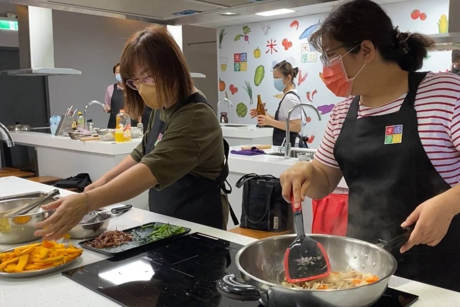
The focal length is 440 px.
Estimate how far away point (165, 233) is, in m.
1.624
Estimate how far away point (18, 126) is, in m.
5.160
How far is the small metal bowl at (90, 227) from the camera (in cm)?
161.4
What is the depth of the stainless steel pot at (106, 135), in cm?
409.8
